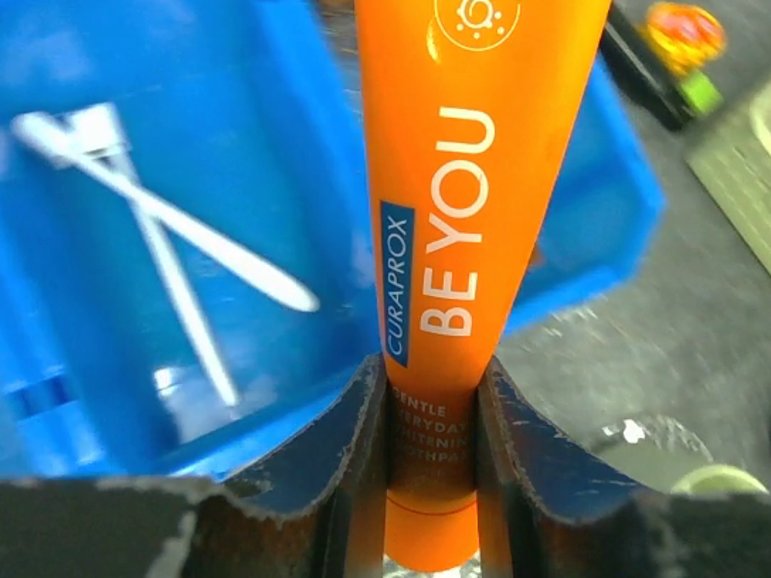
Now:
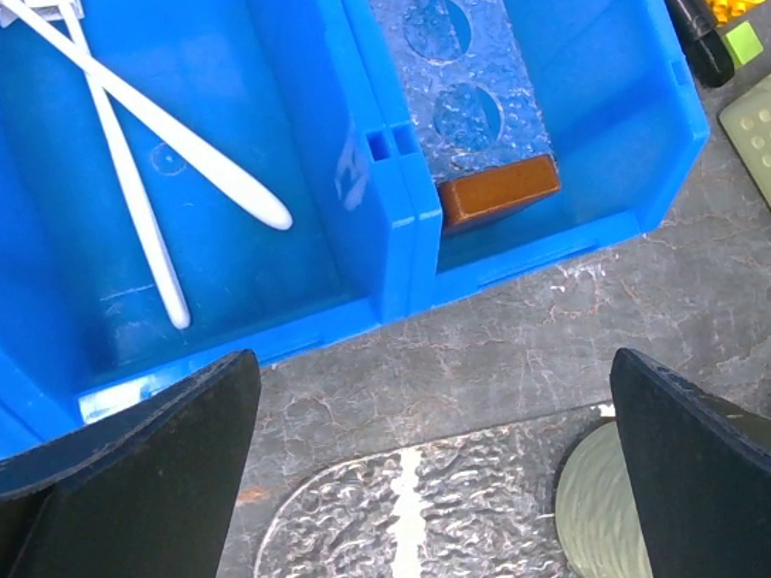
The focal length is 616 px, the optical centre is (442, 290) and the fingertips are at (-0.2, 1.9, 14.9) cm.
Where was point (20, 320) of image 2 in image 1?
[111, 426]
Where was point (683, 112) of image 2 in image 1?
[639, 187]
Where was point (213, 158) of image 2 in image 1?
[245, 260]
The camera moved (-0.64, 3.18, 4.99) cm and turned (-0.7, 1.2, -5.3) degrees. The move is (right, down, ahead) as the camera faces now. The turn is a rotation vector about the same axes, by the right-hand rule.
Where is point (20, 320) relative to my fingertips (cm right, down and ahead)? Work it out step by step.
Match in image 1: (111, 426)
Lens distortion: small
Without the rotation = (111, 426) rotated by (0.7, -1.2, 5.3) degrees = (84, 388)
Parallax in y = 388 − 320 = 68 px
Pixels from centre = 388 − 290 = 98 px
Depth = (focal length × move down − pixels from centre × move ahead) / parallax = (616 × 3.18 − 98 × 4.99) / 68 = (1958.88 − 489.02) / 68 = 1469.86 / 68 = 21.6 cm
Right of the camera ≈ -15.0 cm
Down from the camera ≈ 1.1 cm
Offset = (right, down, depth) − fingertips = (-15.0, 1.1, 21.6) − (-0.2, 1.9, 14.9) = (-14.8, -0.8, 6.7) cm
Between the fingers? no
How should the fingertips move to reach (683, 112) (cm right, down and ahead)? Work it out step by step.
Match in image 1: (639, 187)
Lens distortion: small
Without the rotation = (639, 187) rotated by (0.7, -1.2, 5.3) degrees = (634, 198)
Parallax in y = 198 − 112 = 86 px
Pixels from centre = 198 − 290 = -92 px
Depth = (focal length × move down − pixels from centre × move ahead) / parallax = (616 × 3.18 − (-92) × 4.99) / 86 = (1958.88 − (-459.08)) / 86 = 2417.96 / 86 = 28.1 cm
Right of the camera = (x − centre x) × depth / focal length = (683 − 442) × 28.1 / 616 = 11.0 cm
Down from the camera = (y − centre y) × depth / focal length = (112 − 290) × 28.1 / 616 = -8.1 cm
Offset = (right, down, depth) − fingertips = (11.0, -8.1, 28.1) − (-0.2, 1.9, 14.9) = (11.2, -10.0, 13.2) cm
Between the fingers? no
